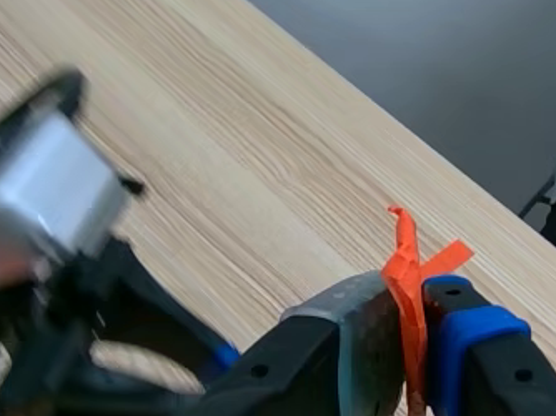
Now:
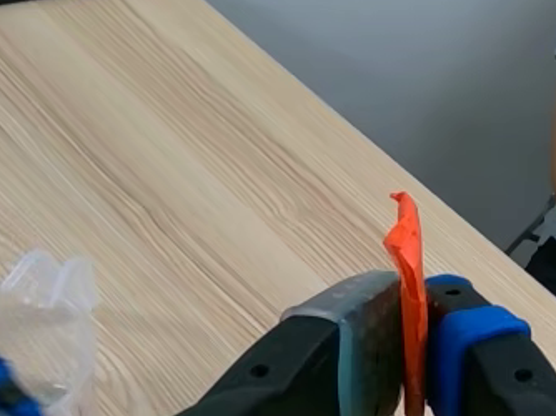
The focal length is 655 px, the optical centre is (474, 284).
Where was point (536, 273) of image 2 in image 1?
[548, 233]
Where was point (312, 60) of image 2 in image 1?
[314, 24]
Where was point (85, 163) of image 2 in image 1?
[83, 131]
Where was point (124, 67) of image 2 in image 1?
[119, 32]
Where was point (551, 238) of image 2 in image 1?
out of view
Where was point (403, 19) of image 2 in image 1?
out of view
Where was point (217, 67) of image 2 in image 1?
[214, 30]
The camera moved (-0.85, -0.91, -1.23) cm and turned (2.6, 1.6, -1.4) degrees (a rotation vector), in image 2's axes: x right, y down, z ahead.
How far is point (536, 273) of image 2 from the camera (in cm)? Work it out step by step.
Same point in image 1: (548, 233)
Lens distortion: small
Corrected for the turn = (548, 233) rotated by (-2.6, -1.6, 1.4) degrees = (530, 265)
Parallax in y = 265 - 273 = -8 px, too small to triangulate
Depth ~ 89.2 cm
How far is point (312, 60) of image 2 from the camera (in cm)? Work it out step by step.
Same point in image 1: (314, 24)
Lens distortion: small
Corrected for the turn = (314, 24) rotated by (-2.6, -1.6, 1.4) degrees = (303, 52)
Parallax in x = 303 - 312 = -9 px, too small to triangulate
Depth ~ 93.1 cm
